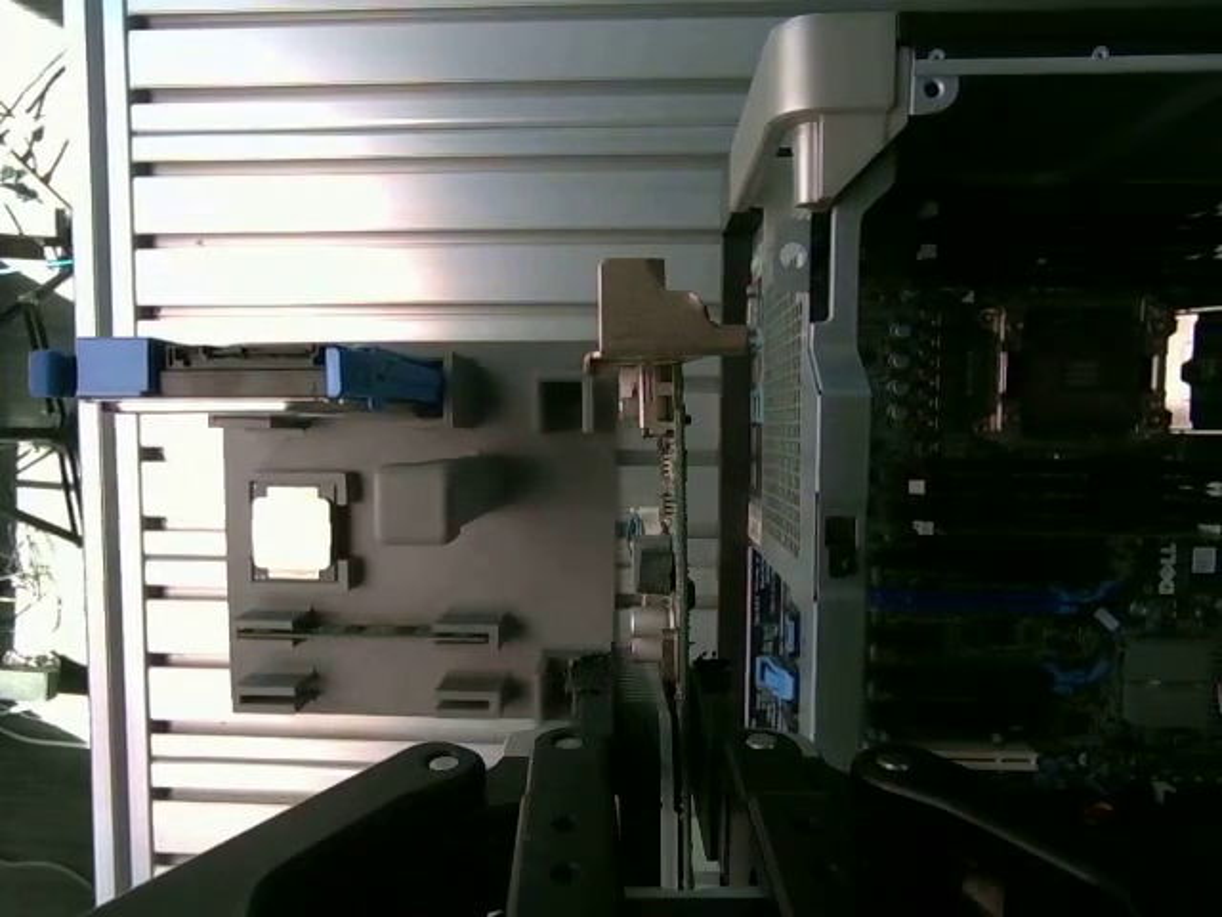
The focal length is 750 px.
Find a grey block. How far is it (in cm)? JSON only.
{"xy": [426, 501], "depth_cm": 27.2}
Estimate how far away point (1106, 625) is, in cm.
38.5
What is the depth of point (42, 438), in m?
1.27
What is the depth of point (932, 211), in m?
0.36
